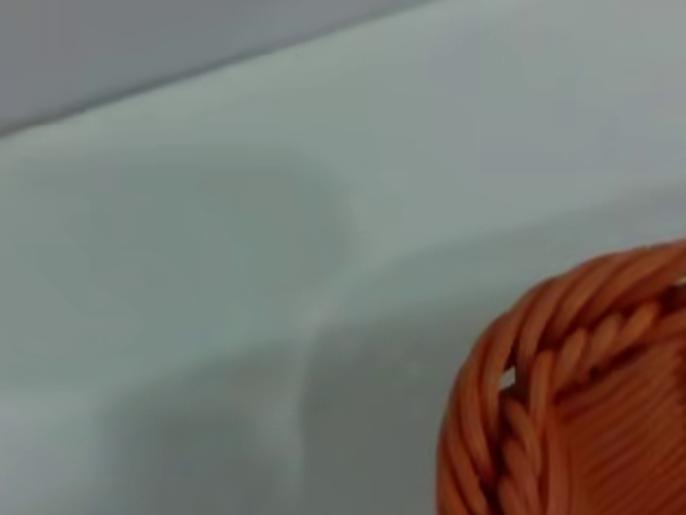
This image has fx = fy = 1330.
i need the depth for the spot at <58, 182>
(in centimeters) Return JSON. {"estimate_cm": 33.9}
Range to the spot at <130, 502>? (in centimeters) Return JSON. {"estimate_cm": 31.2}
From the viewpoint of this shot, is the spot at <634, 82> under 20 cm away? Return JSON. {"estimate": false}
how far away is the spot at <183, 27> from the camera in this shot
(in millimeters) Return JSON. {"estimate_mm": 322}
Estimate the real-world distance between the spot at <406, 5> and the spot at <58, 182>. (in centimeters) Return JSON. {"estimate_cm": 10.1}
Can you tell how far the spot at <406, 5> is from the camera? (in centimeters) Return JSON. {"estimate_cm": 35.0}
